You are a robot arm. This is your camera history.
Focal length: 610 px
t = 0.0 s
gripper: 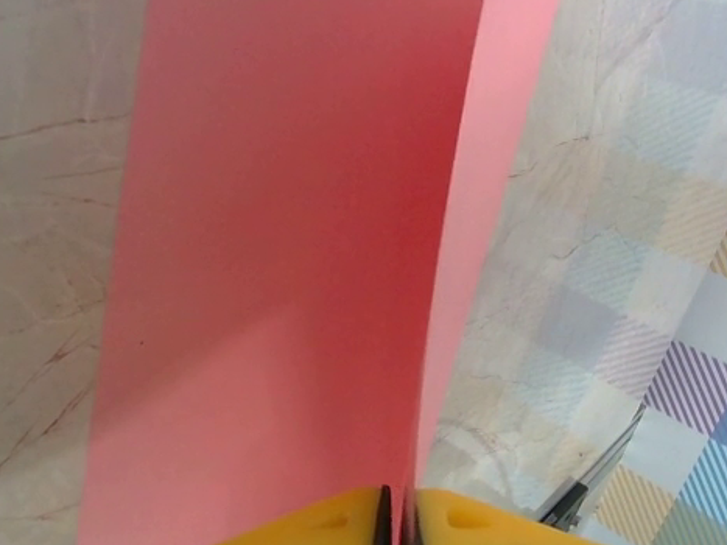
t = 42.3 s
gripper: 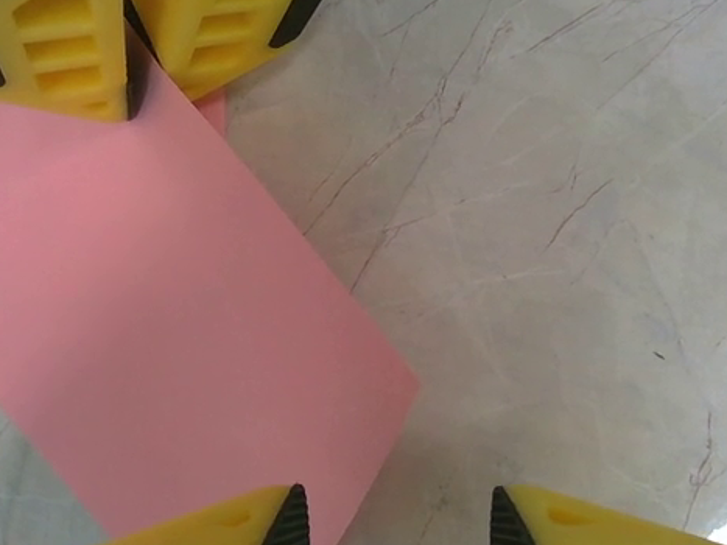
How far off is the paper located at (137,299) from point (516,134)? 3.7 in.
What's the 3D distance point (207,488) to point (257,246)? 2.2 in.
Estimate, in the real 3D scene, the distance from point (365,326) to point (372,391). 0.6 in.
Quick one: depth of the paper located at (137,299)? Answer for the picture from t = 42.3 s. 5.7 in.
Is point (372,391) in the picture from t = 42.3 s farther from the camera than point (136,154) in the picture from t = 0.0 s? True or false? True.
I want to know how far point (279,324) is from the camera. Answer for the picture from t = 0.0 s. 4.7 in.
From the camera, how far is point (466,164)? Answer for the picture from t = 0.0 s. 5.8 in.
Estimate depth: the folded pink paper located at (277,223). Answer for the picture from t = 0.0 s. 4.2 in.
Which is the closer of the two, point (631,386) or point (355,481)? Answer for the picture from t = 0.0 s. Point (355,481).
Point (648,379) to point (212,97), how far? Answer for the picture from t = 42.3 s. 4.7 in.
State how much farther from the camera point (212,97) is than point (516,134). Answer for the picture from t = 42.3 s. 0.8 in.
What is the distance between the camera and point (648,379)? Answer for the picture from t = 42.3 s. 4.7 in.
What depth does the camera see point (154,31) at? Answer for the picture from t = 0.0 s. 3.0 in.
